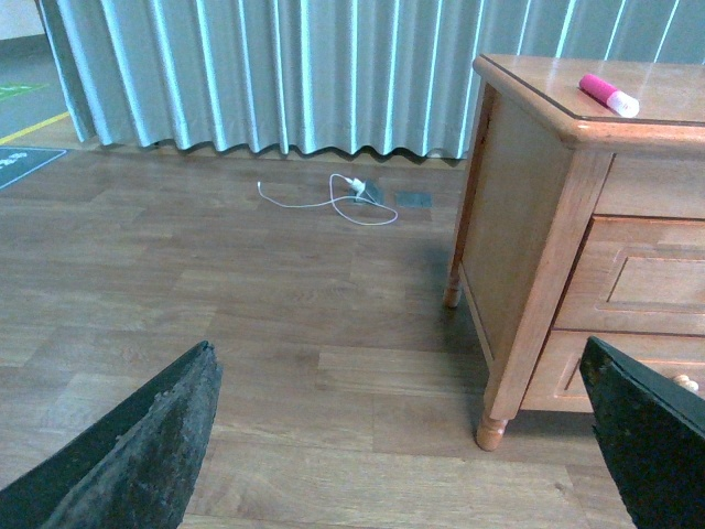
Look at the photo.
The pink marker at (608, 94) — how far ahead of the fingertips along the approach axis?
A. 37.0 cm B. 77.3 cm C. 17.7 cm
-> A
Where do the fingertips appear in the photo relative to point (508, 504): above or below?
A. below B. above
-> B
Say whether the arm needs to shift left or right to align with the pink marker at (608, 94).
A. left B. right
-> B
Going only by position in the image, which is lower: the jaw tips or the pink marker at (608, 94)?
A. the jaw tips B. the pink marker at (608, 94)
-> A
